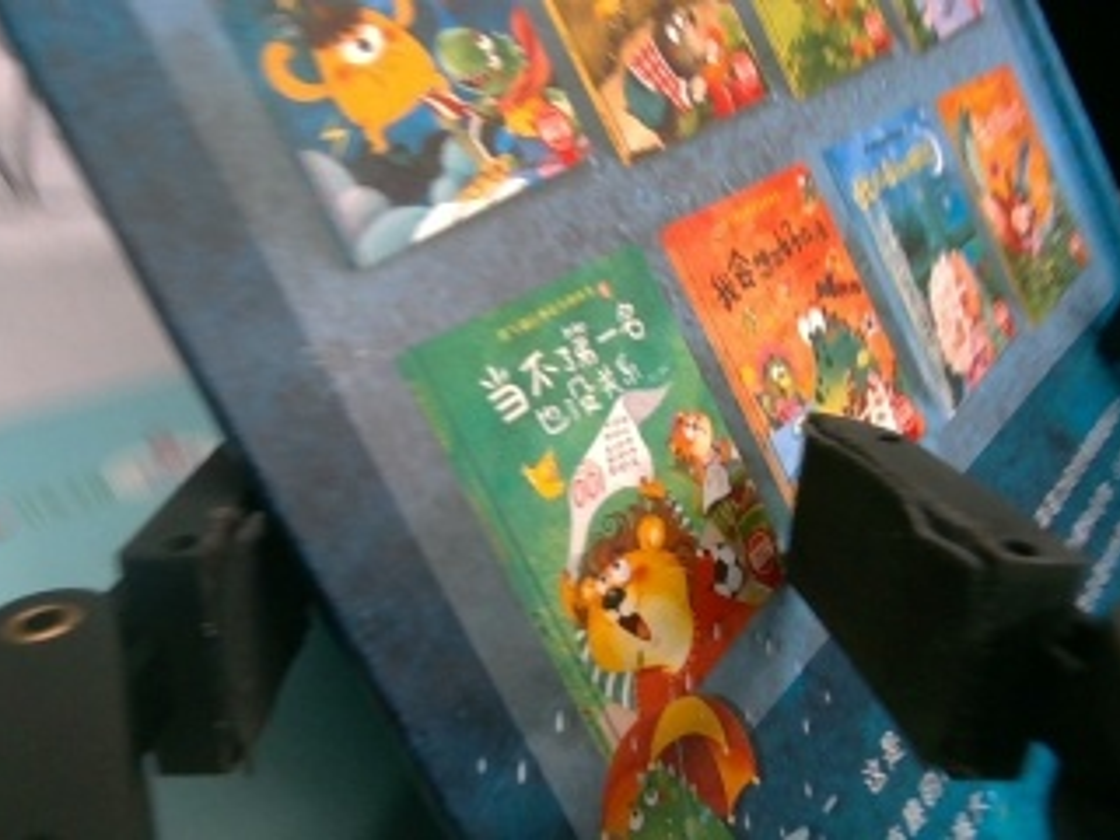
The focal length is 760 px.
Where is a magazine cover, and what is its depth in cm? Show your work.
Location: (985, 113)
Edges: (973, 83), (1062, 292)
Size in pixels = sqrt((1062 - 973)^2 + (292 - 83)^2) = 227 px
Real size ≈ 5.2 cm
Distance from the camera = focal length * real size / size in pixels = 760 * 5.2 / 227 = 17.4 cm
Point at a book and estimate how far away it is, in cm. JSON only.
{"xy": [561, 393], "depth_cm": 9.0}
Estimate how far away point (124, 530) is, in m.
0.16
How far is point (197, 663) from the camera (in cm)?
6.8
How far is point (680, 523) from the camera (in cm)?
10.8
